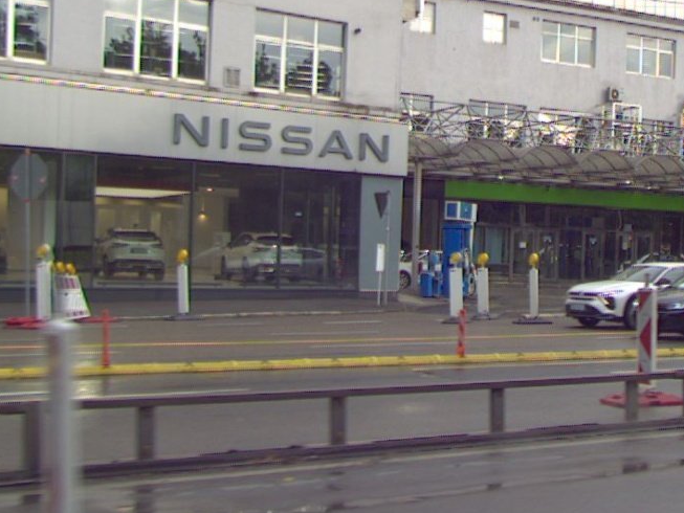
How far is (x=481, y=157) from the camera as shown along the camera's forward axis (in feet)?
122

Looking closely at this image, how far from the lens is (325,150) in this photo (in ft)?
99.5

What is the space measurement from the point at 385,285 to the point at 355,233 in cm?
189

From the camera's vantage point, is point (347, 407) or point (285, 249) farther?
point (285, 249)

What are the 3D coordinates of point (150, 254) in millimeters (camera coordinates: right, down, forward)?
(-5923, -50, 32984)

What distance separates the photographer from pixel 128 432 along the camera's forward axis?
336 inches

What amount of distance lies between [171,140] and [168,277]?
3.50 metres

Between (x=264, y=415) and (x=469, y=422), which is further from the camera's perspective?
(x=264, y=415)

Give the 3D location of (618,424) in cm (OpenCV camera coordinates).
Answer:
(249, 145, 907)

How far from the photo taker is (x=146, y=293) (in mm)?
26991

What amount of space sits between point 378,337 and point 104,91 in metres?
13.7

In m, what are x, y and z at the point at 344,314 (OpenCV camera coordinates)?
(0.09, 1.23, 22.95)

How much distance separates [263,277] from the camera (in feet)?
97.1

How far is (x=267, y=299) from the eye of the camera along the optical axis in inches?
1059

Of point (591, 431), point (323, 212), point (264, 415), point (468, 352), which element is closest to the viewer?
point (591, 431)

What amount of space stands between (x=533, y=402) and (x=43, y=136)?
19.2 metres

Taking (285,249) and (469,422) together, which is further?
(285,249)

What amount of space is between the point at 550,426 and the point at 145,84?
20.9m

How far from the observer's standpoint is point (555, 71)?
153ft

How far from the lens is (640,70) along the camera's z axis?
159ft

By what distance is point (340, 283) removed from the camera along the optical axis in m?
30.8

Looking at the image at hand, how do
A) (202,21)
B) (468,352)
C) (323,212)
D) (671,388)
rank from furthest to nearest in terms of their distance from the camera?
(323,212) > (202,21) > (468,352) > (671,388)

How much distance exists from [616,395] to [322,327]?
27.2 ft
